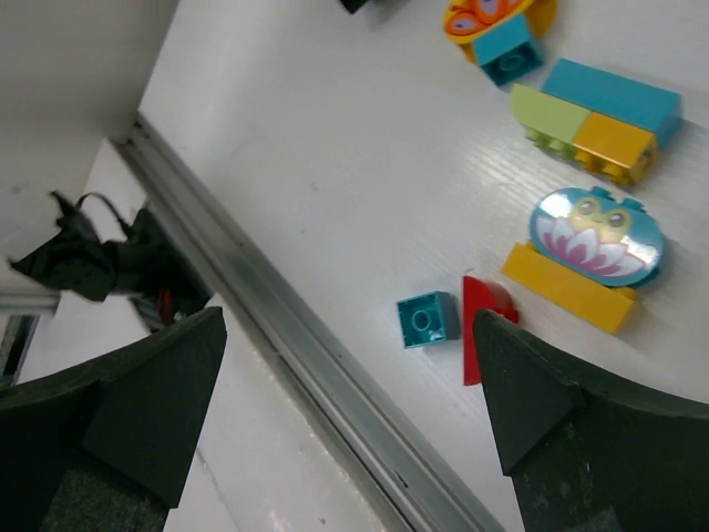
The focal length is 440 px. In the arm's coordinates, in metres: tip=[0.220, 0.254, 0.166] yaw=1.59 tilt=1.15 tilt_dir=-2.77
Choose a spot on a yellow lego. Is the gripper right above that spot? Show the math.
Yellow lego: at (602, 305)
Going straight down, the gripper lands at: (507, 325)
Gap right in the picture ~ 0.058 m
Gap up in the picture ~ 0.009 m
Picture right, in the arm's axes = (cos(yaw), sin(yaw)) = (cos(1.59), sin(1.59)) = (-0.019, 1.000)
Picture up, in the arm's axes = (-sin(yaw), cos(yaw)) = (-1.000, -0.019)
Move = gap right * picture right + gap up * picture up = 0.058 * (-0.019, 1.000) + 0.009 * (-1.000, -0.019) = (-0.010, 0.058) m
Target = tip + move = (0.220, 0.254) + (-0.010, 0.058) = (0.210, 0.312) m
Distance to move = sqrt((-0.010)**2 + 0.058**2) = 0.059 m
Lined up (within 0.02 m)? 0.059 >= 0.02, so no
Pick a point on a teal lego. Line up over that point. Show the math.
Teal lego: at (638, 104)
Going straight down, the gripper lands at: (507, 325)
Gap right in the picture ~ 0.082 m
Gap up in the picture ~ 0.103 m
Picture right, in the arm's axes = (cos(yaw), sin(yaw)) = (cos(1.59), sin(1.59)) = (-0.019, 1.000)
Picture up, in the arm's axes = (-sin(yaw), cos(yaw)) = (-1.000, -0.019)
Move = gap right * picture right + gap up * picture up = 0.082 * (-0.019, 1.000) + 0.103 * (-1.000, -0.019) = (-0.105, 0.080) m
Target = tip + move = (0.220, 0.254) + (-0.105, 0.080) = (0.115, 0.334) m
Distance to move = sqrt((-0.105)**2 + 0.080**2) = 0.132 m
Lined up to begin with (within 0.02 m)? 0.132 >= 0.02, so no
